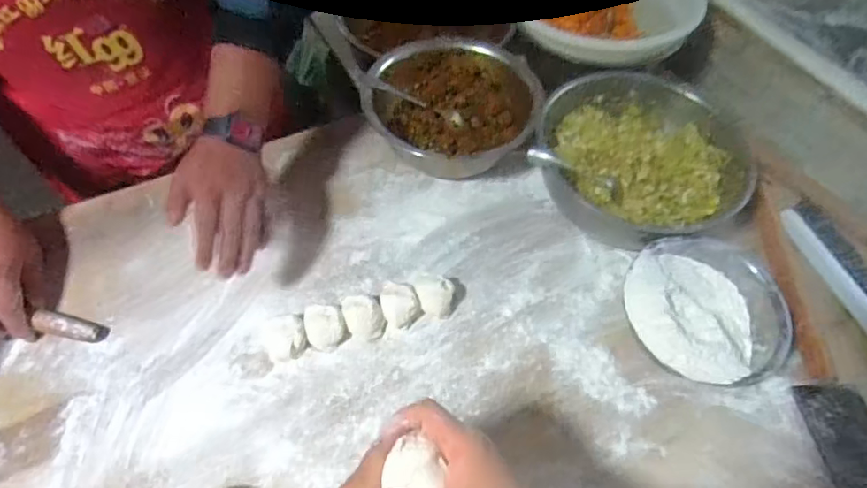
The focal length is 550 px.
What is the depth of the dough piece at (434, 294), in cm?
67.5
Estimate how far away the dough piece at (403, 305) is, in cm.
67.3
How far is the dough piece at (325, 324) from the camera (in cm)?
65.4
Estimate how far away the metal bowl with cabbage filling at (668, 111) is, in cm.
77.5
